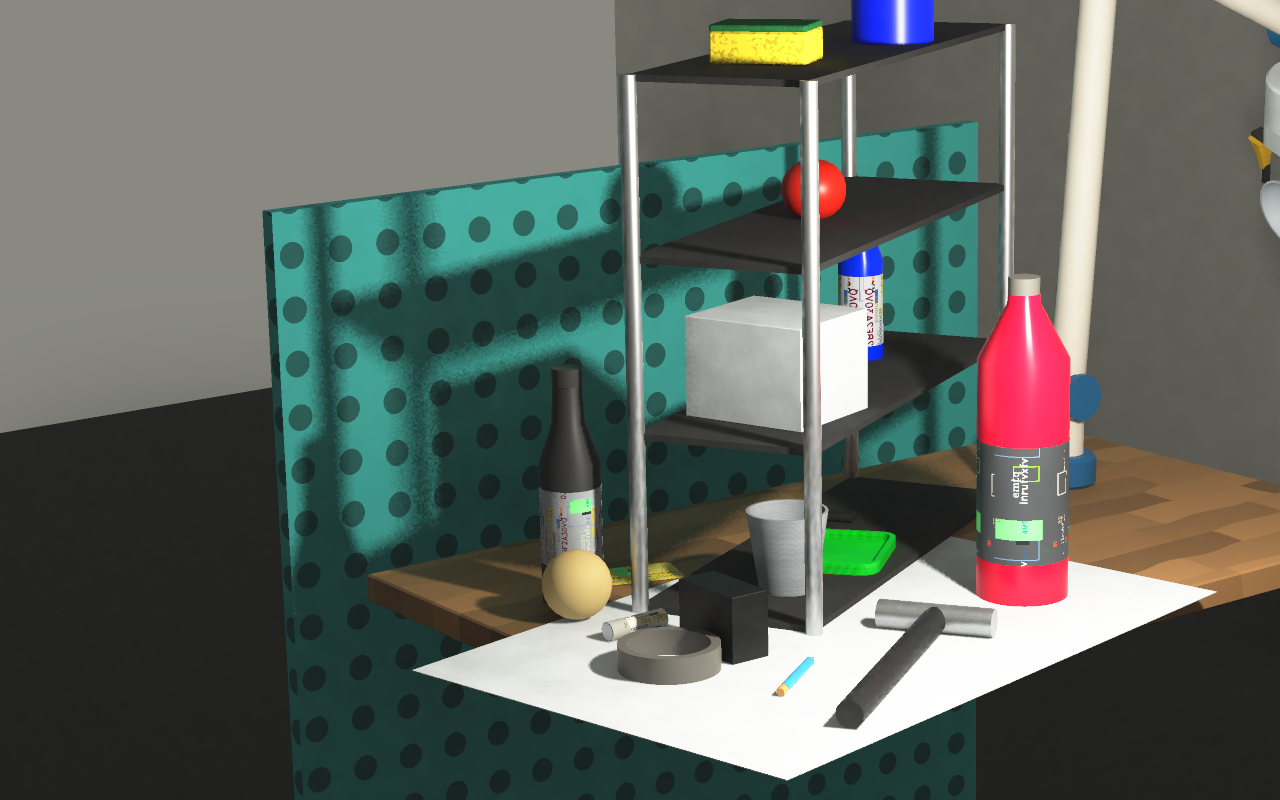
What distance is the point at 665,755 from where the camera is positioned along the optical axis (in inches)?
129.62

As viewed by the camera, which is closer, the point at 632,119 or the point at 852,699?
the point at 852,699

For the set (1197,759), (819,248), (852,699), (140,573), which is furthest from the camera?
(140,573)

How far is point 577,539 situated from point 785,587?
205 mm

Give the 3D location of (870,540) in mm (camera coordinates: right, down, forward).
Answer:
(236, 144, 2873)

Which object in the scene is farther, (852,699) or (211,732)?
(211,732)

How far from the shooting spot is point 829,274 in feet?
10.87

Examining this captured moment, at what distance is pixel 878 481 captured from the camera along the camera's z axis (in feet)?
10.21

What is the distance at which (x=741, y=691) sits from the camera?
2.46 m

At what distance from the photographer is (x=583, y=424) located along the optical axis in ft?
8.82

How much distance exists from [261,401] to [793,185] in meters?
4.71

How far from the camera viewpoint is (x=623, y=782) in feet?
10.70

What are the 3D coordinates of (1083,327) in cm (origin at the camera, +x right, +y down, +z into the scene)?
(48.3, -7.9, 306.3)

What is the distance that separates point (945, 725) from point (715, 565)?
842 millimetres

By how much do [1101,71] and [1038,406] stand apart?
0.54 meters

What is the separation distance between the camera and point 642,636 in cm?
254.6

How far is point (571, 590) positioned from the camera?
2632 millimetres

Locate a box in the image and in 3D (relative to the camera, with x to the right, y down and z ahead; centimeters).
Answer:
[768,362], at (12.1, -3.5, 264.0)
